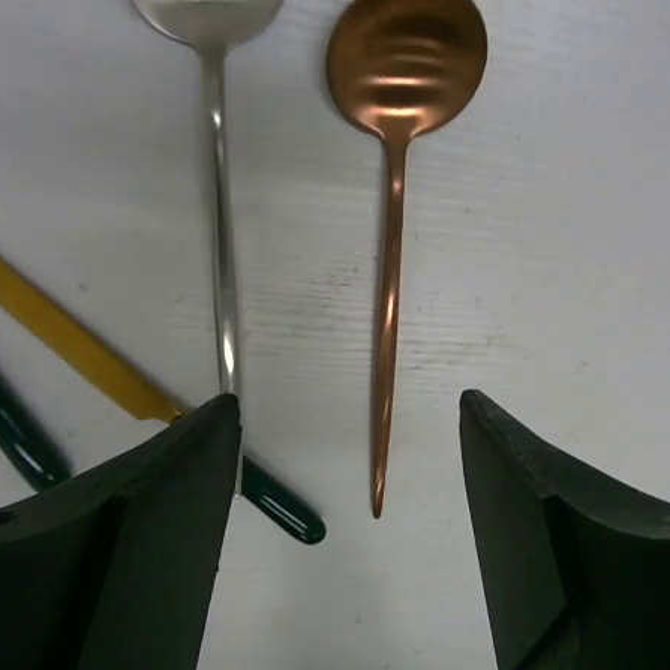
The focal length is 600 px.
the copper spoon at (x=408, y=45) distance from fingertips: 4.3 in
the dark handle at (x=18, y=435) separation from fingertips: 5.7 in
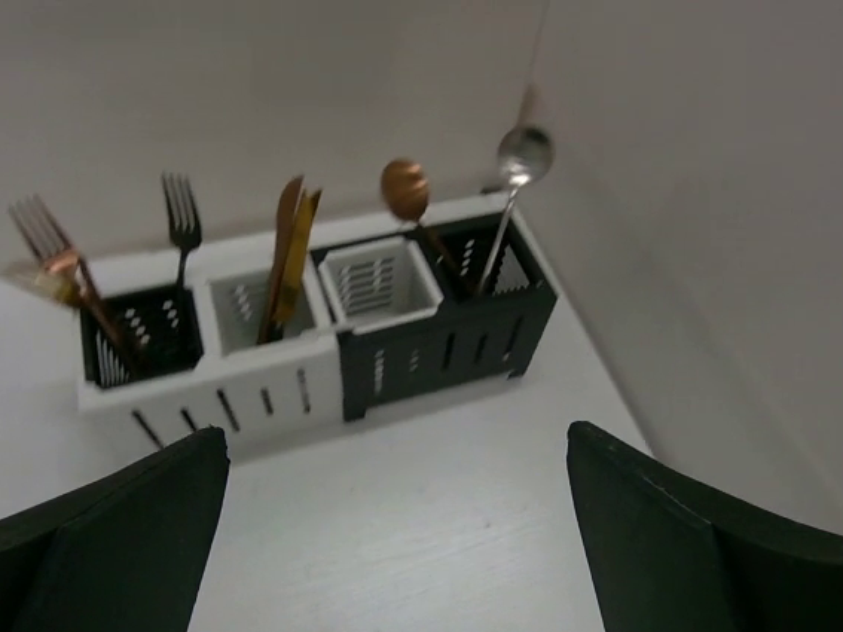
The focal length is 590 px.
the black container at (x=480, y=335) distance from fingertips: 14.4 in
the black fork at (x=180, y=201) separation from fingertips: 14.4 in
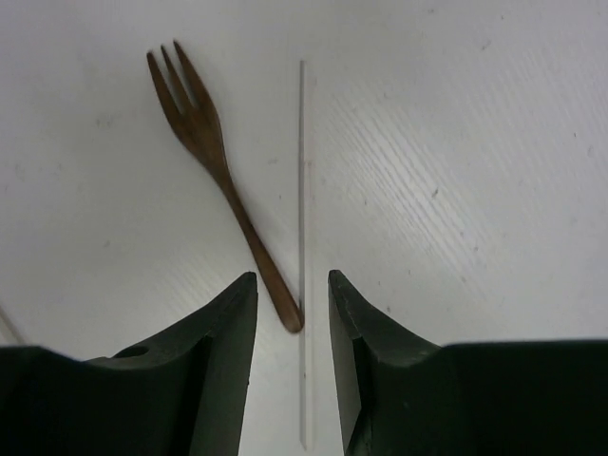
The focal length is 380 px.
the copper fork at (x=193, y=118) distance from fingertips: 3.8 in
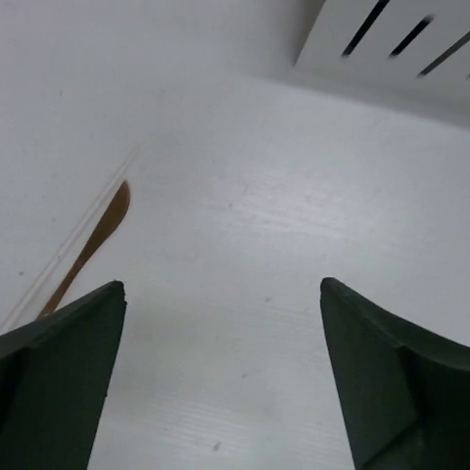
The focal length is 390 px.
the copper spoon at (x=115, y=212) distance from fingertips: 7.4 in
